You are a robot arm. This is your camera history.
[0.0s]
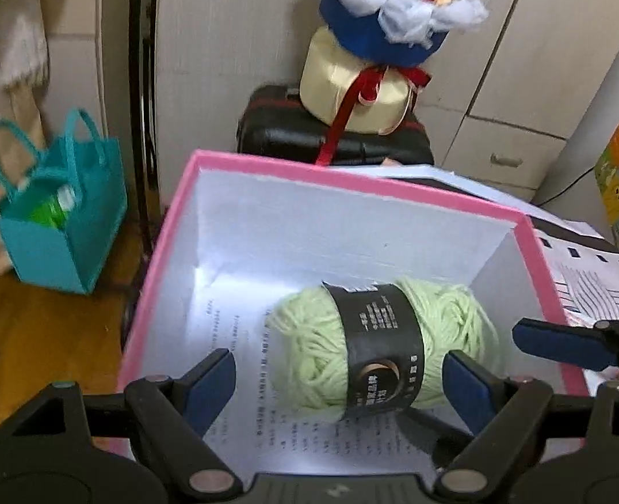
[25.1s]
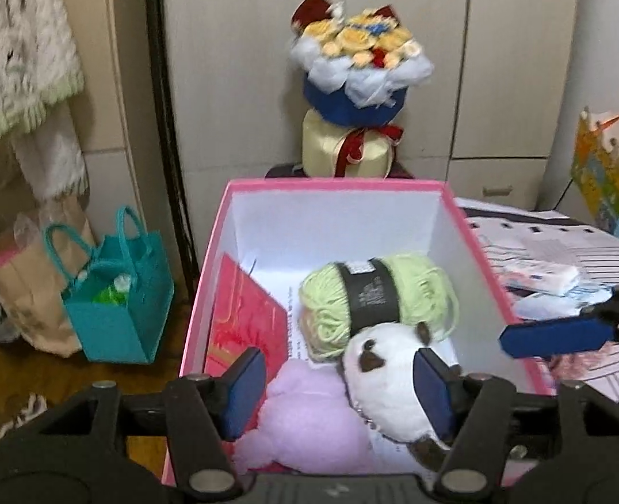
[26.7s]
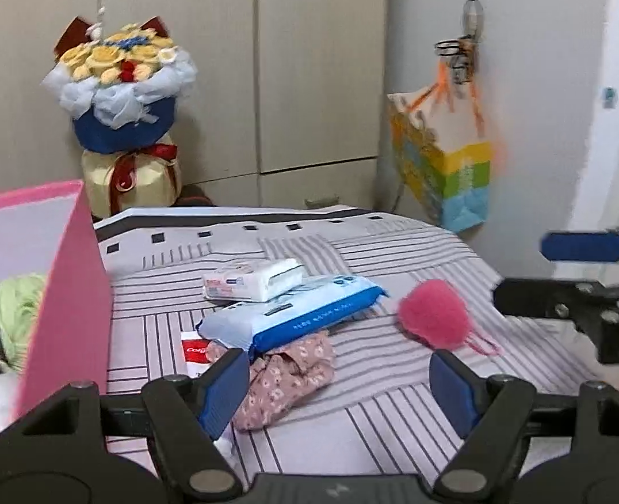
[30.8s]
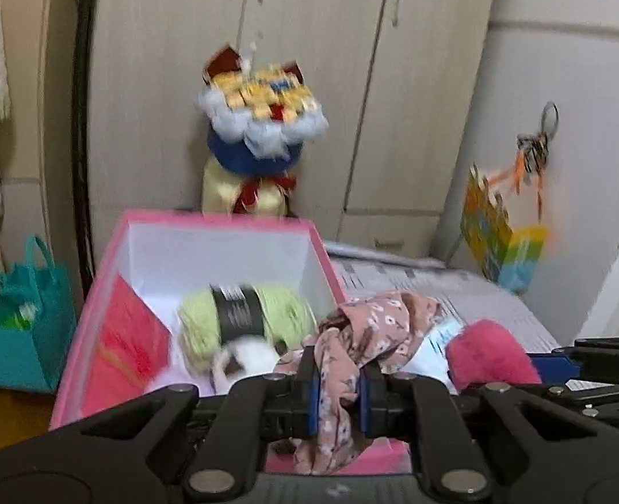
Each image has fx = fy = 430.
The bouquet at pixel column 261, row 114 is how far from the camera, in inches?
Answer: 30.5 inches
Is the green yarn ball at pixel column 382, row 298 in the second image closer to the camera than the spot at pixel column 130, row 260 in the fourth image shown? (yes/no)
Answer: Yes
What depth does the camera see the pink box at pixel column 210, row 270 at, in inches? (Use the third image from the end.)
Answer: 12.0 inches
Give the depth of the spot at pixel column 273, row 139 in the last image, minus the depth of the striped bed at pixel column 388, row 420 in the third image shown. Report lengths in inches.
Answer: 20.7 inches
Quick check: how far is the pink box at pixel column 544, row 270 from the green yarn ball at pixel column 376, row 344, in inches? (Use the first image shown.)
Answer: 4.3 inches
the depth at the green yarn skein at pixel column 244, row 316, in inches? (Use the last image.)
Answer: 14.9 inches
